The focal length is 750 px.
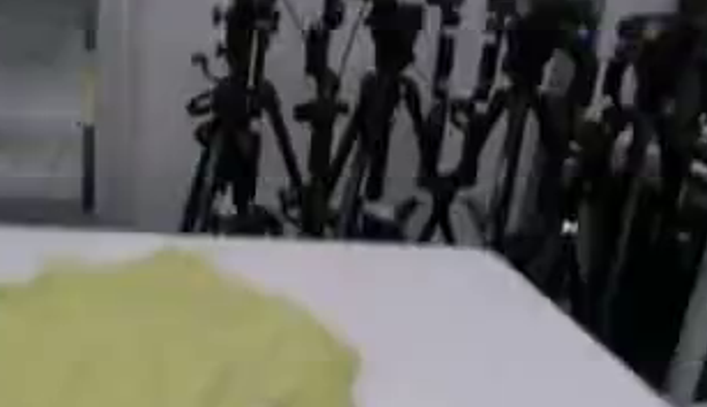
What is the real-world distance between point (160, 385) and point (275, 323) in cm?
12.2

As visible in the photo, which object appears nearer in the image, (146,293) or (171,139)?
(146,293)

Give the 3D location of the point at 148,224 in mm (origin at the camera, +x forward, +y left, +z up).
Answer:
(1757, 491, -50)

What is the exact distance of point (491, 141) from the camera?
170.0 cm

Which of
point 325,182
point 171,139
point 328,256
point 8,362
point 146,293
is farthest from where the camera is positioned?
point 171,139

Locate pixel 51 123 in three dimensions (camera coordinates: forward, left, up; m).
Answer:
(1.435, 0.592, 0.158)

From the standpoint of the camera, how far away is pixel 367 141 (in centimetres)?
143.4

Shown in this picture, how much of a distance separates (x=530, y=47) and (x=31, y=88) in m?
0.957

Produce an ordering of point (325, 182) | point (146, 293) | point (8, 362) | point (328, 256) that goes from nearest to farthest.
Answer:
point (8, 362) → point (146, 293) → point (328, 256) → point (325, 182)

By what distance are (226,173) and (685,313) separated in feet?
3.399

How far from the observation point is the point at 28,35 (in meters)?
1.412

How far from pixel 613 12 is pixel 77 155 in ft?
4.529

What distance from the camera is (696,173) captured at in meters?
1.515

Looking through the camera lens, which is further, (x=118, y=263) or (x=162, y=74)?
(x=162, y=74)

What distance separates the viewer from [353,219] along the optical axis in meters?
1.429

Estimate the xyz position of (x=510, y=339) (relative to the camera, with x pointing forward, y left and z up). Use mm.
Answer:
(643, -130, -115)

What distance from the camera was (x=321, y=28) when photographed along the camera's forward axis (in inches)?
51.67

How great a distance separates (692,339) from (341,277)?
3.765ft

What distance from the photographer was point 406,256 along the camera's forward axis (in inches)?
31.68

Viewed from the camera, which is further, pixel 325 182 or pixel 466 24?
pixel 466 24

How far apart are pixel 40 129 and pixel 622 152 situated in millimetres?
1156

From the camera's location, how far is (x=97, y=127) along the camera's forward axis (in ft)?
3.652

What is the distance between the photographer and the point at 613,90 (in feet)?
5.682
